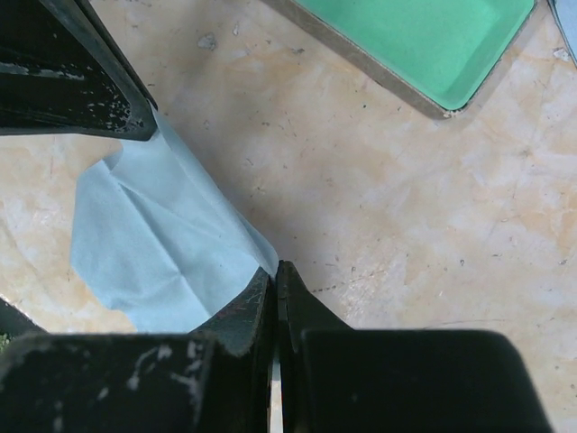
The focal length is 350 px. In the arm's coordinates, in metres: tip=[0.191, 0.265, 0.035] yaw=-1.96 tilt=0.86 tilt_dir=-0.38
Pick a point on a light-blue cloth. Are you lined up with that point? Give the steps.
Light-blue cloth: at (163, 250)
Spot straight below the gripper: (280, 259)
Error right in the picture ~ -0.056 m
Error up in the picture ~ 0.005 m
Picture right, in the arm's axes = (cos(yaw), sin(yaw)) = (cos(-1.96), sin(-1.96)) = (-0.379, -0.925)
Picture up, in the arm's axes = (-sin(yaw), cos(yaw)) = (0.925, -0.379)
Move = error right * picture right + error up * picture up = -0.056 * (-0.379, -0.925) + 0.005 * (0.925, -0.379) = (0.026, 0.050) m
Target = tip + move = (0.191, 0.265) + (0.026, 0.050) = (0.217, 0.315) m
Distance to move = sqrt(0.026**2 + 0.050**2) = 0.056 m
Lined up (within 0.02 m)? 0.056 >= 0.02, so no
